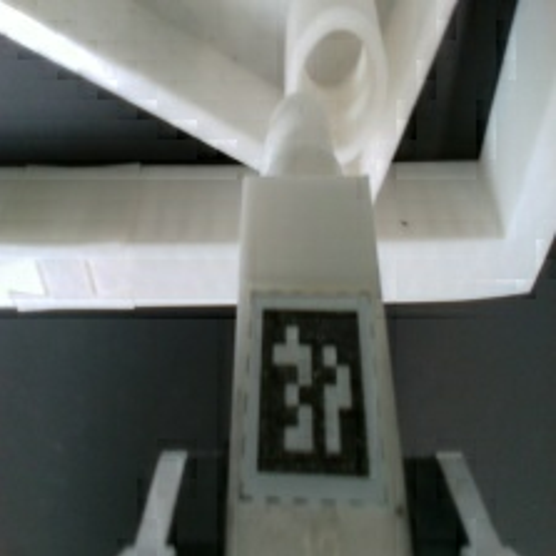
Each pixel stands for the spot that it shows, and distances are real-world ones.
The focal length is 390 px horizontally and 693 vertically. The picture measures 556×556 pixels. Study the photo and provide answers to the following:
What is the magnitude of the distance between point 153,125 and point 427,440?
21.2 cm

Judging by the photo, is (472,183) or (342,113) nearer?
(342,113)

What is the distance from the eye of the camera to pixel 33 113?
0.168m

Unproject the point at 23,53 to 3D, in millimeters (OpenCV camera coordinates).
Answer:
(-101, -50, 157)

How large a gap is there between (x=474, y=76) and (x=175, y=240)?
128 mm

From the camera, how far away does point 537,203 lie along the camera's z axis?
15.2 cm

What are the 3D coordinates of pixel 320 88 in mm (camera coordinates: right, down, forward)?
(17, -42, 155)

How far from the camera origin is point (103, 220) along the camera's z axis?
6.41 inches

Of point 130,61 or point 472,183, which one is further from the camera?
point 472,183

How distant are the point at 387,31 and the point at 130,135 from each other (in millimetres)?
109

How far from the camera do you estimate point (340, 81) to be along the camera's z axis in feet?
0.504

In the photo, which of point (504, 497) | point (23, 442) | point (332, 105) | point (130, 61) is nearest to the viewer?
point (130, 61)

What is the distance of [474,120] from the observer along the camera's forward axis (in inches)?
6.73

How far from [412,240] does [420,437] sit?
0.449 feet

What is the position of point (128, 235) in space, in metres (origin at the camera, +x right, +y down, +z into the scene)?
(-0.060, -0.010, 0.159)

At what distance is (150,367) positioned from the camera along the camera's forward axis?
0.777ft

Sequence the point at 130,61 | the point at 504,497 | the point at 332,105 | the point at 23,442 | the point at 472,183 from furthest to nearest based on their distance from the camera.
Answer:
1. the point at 504,497
2. the point at 23,442
3. the point at 472,183
4. the point at 332,105
5. the point at 130,61

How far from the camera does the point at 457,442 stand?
273mm

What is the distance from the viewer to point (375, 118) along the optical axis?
136mm

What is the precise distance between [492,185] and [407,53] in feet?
0.207

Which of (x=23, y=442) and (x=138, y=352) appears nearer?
(x=138, y=352)

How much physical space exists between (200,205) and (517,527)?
31.2 cm

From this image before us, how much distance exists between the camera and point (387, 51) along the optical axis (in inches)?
5.64
